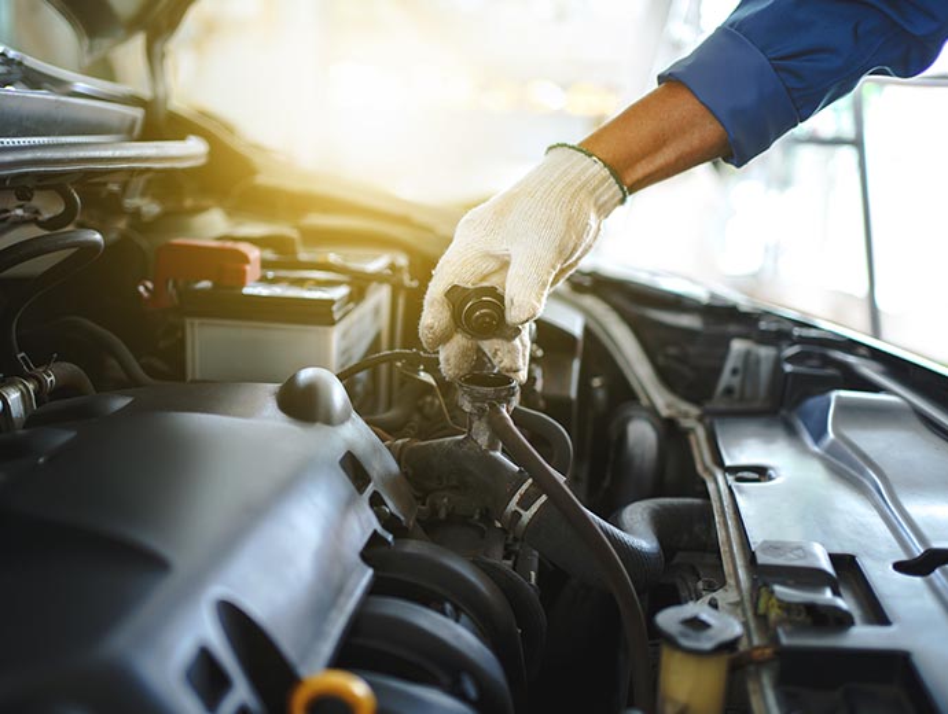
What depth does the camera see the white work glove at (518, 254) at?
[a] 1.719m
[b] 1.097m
[b] 1.097m
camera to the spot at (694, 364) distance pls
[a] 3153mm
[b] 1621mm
[b] 1621mm
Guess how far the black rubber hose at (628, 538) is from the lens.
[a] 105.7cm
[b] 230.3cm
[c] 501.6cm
[a] 105.7cm
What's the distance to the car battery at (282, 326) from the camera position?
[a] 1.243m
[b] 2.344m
[a] 1.243m
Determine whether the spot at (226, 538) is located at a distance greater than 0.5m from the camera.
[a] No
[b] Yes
[b] Yes
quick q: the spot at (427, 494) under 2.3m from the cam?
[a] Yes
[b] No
[a] Yes
